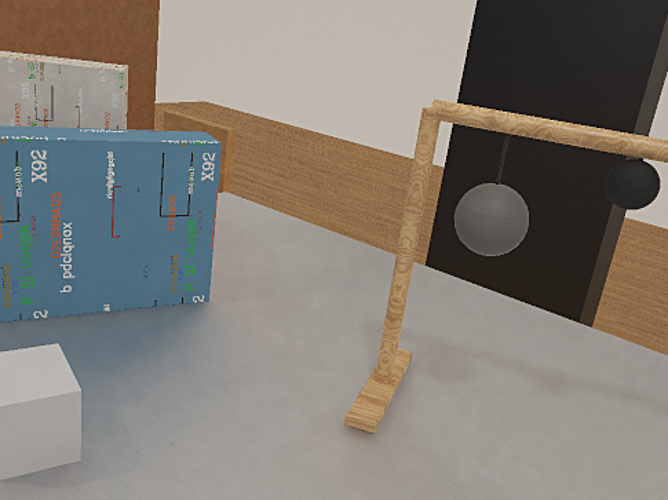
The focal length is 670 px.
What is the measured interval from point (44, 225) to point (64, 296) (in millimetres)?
88

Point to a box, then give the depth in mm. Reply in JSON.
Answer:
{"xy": [77, 219], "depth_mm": 723}

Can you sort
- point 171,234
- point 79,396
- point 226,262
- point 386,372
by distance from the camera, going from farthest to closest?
point 226,262, point 171,234, point 386,372, point 79,396

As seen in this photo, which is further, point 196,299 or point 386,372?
point 196,299

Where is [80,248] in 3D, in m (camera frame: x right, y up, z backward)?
(-0.280, 0.002, -0.736)

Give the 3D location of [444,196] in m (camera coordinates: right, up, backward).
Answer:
(0.352, 0.172, -2.129)

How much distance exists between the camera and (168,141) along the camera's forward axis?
29.17 inches

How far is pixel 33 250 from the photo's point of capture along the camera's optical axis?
712 mm

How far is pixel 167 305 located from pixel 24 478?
322mm

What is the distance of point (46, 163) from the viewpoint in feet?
2.249

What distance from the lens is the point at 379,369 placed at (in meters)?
0.685

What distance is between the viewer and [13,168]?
672 mm

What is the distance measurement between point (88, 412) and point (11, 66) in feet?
1.461

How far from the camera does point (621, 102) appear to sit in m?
1.760

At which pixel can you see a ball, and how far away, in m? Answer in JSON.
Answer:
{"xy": [632, 185], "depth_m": 0.545}

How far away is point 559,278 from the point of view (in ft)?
6.423

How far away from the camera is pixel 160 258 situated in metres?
0.786

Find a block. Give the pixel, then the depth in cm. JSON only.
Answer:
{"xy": [30, 409], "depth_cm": 49.9}

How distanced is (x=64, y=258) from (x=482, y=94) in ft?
5.017

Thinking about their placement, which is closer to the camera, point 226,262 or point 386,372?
point 386,372
